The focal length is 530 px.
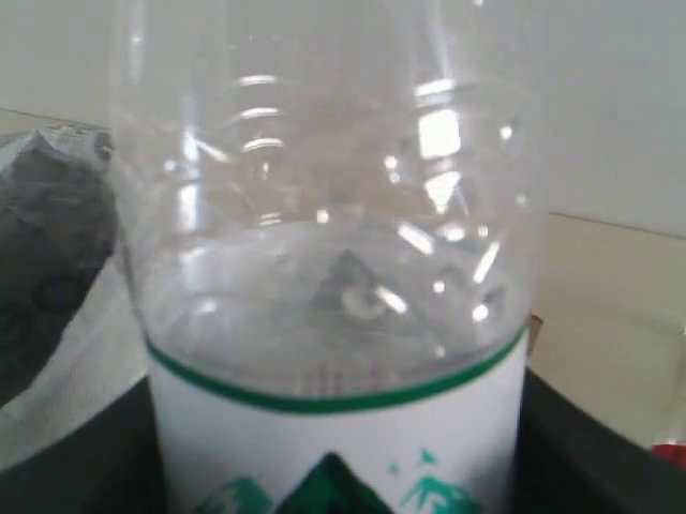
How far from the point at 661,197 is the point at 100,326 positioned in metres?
0.446

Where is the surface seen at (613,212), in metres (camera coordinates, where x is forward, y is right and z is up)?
(0.491, 0.251, 0.020)

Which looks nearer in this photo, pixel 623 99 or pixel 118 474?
pixel 118 474

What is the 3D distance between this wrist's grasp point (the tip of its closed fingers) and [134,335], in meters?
0.172

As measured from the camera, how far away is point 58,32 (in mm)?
629

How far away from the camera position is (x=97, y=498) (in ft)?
0.204

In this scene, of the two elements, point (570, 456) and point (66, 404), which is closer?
point (570, 456)

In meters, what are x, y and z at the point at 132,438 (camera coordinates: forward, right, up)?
(0.077, -0.030, -0.030)

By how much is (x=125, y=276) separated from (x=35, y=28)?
21.49 inches

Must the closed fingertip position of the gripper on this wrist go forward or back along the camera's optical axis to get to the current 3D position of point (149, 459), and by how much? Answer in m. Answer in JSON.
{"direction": "back", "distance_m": 0.040}

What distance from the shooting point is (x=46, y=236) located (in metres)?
0.402

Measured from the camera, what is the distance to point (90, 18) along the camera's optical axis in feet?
1.915

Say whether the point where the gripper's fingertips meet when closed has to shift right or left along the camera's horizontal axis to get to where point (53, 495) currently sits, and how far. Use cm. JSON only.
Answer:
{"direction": "left", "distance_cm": 3.3}

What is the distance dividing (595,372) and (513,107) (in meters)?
0.223

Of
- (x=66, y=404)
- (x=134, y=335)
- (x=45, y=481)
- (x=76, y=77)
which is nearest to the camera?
(x=45, y=481)

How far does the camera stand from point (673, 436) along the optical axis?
379mm

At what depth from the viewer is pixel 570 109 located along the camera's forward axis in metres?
0.427

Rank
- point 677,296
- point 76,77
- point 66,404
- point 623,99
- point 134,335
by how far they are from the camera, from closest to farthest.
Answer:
1. point 66,404
2. point 134,335
3. point 623,99
4. point 677,296
5. point 76,77

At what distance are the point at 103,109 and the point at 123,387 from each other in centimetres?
56.2

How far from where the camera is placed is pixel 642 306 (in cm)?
44.3

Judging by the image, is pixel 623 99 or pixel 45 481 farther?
pixel 623 99

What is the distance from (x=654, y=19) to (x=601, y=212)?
19.4 centimetres

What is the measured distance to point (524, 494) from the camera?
8.6cm

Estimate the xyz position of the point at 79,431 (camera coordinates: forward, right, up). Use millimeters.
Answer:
(79, -39, -29)

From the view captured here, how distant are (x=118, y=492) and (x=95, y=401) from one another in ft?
0.663

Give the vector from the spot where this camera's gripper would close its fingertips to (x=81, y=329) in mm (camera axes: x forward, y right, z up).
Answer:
(104, -109, -8)

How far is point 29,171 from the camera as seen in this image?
358mm
